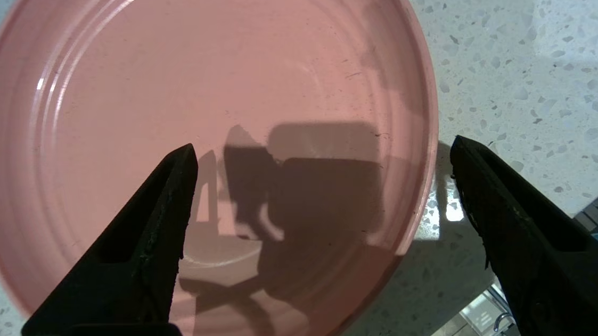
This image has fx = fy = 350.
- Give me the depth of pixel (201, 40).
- 0.165 m
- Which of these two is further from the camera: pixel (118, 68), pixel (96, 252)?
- pixel (118, 68)
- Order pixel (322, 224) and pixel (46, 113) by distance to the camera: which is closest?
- pixel (322, 224)
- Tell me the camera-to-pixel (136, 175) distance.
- 0.166 m
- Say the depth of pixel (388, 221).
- 0.134 m
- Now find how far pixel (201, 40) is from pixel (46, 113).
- 0.084 m
